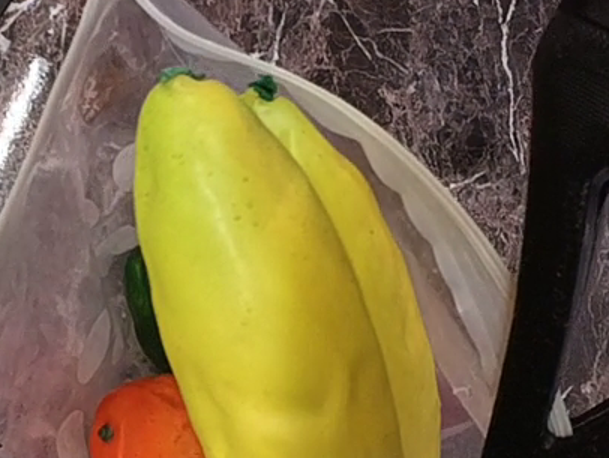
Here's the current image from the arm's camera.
[request] What's the camera's distance to the spot at pixel (x=548, y=325)? Measure in centimeters. A rough figure will do. Use a full sentence.
[reply] The distance from the camera to the spot at pixel (x=548, y=325) is 7 cm.
[request] I want to know how far the spot at pixel (x=584, y=362) is from the camera. Measure in centimeters. A rough figure will do. Use a full sentence.
[reply] Along the camera's viewing axis, the spot at pixel (x=584, y=362) is 42 cm out.
[request] what is distance between the spot at pixel (x=548, y=325) and the spot at pixel (x=437, y=29)
Measure in centimeters. A rough figure will do. Use a full sentence.
[reply] Measured point to point, the spot at pixel (x=548, y=325) and the spot at pixel (x=437, y=29) are 41 cm apart.
[request] How far is the spot at pixel (x=453, y=132) from me, looking through this camera? Measure in centimeters. A rough figure will do. Use a full sentence.
[reply] The distance between the lens and the spot at pixel (x=453, y=132) is 40 cm.
[request] From where this photo was taken, how far away is the spot at pixel (x=437, y=29)? Measure in centimeters. A rough figure will do. Use a full sentence.
[reply] The depth of the spot at pixel (x=437, y=29) is 42 cm.
